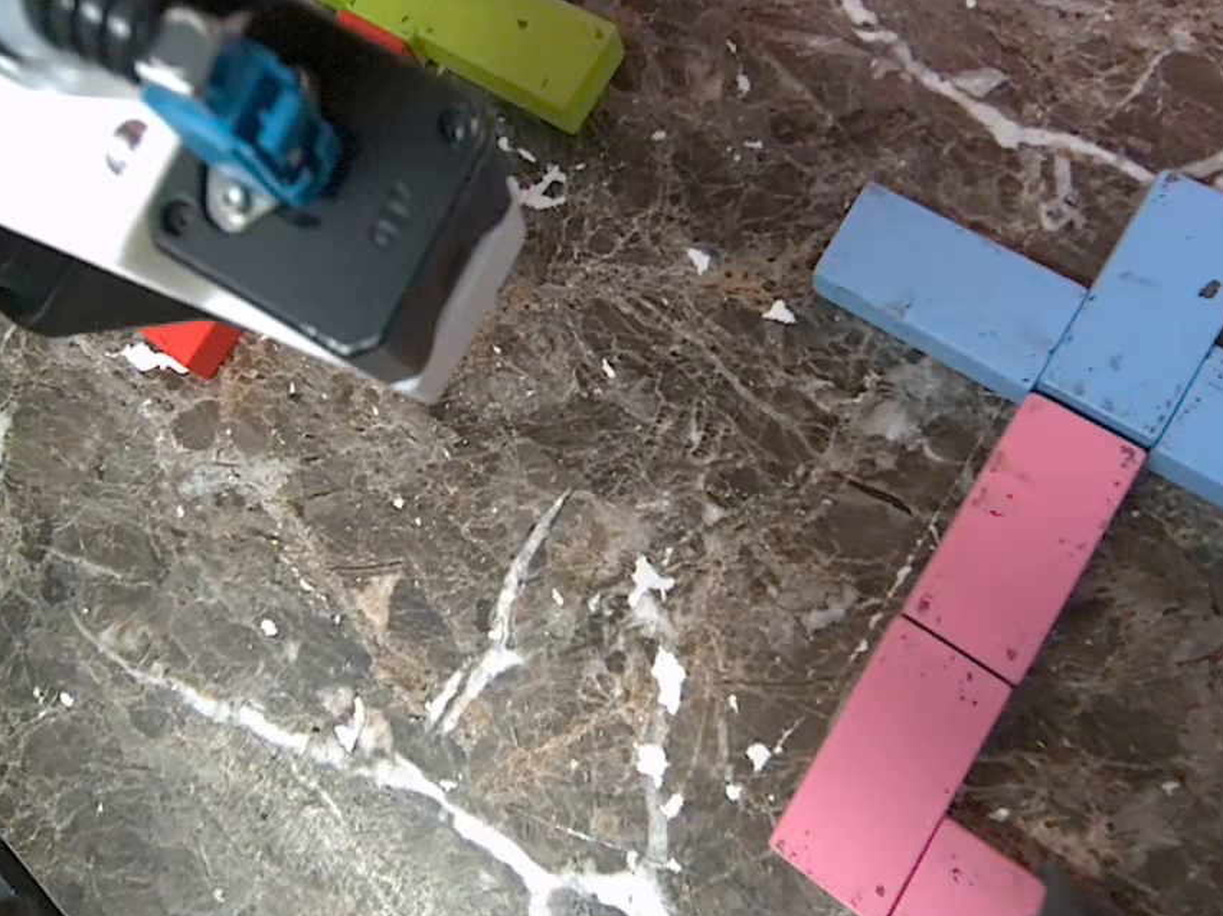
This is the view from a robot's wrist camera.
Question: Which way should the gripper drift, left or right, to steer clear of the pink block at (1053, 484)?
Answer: left

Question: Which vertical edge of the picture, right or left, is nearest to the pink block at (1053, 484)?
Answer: right

